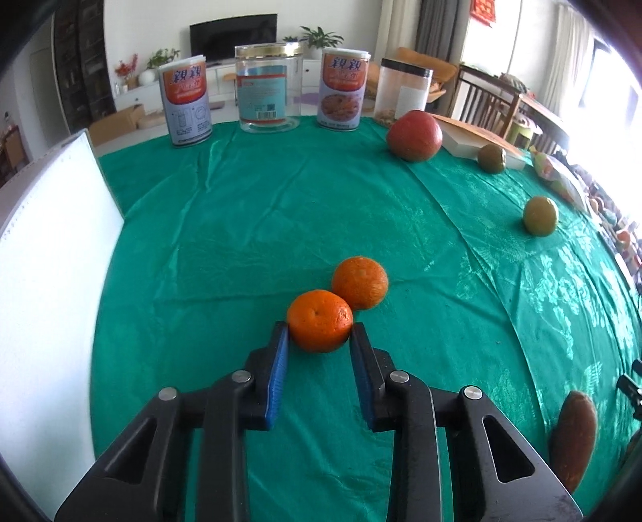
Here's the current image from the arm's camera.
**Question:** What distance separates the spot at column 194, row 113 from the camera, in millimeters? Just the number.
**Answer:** 242

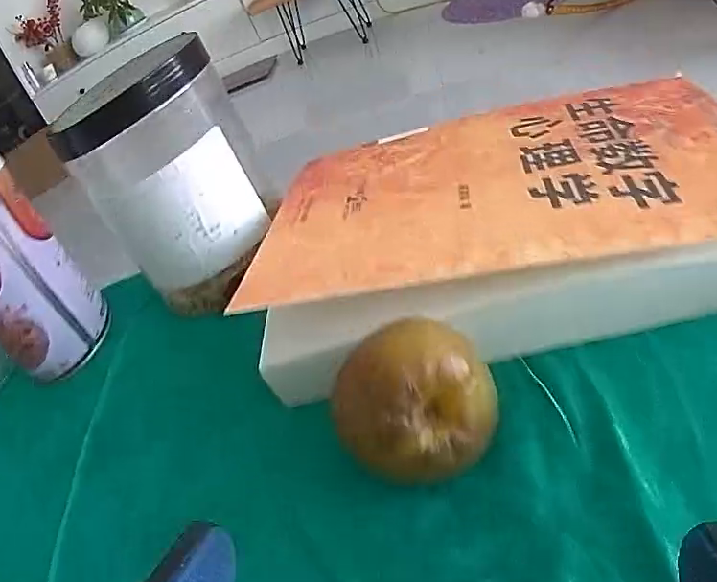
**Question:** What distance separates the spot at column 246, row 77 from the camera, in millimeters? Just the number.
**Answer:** 2363

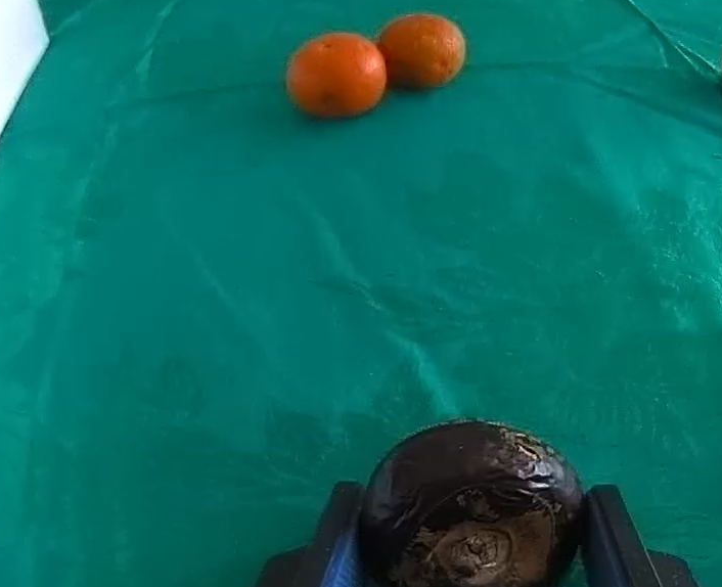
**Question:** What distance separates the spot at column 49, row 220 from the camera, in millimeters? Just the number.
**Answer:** 199

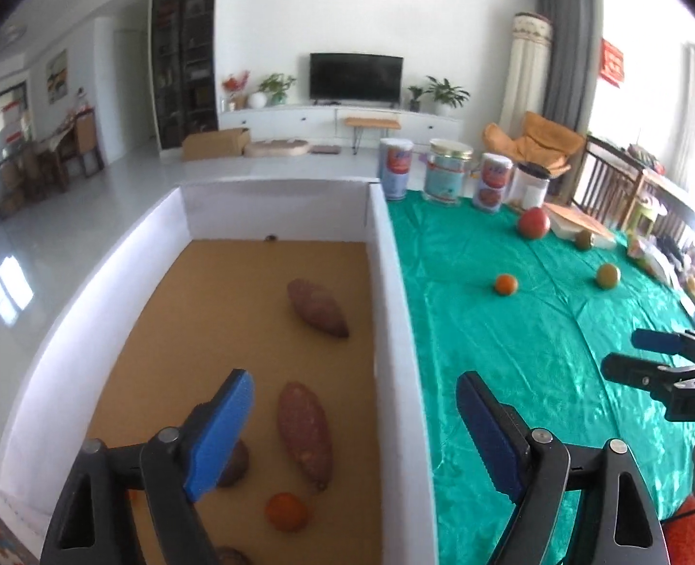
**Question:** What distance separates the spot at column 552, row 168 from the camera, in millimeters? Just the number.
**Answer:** 1542

